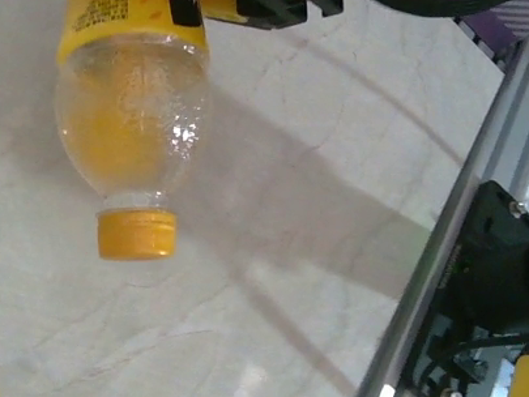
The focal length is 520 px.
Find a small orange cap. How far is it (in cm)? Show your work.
Location: (131, 234)
Endpoints: (98, 234), (175, 234)
Span in the image = 175 - 98 = 77 px
Actual span ≈ 2.9 cm
Depth = focal length * actual span / span in the image = 520 * 2.9 / 77 = 19.6 cm
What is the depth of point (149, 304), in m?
0.292
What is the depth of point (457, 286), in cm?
38.1
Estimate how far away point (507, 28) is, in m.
0.560
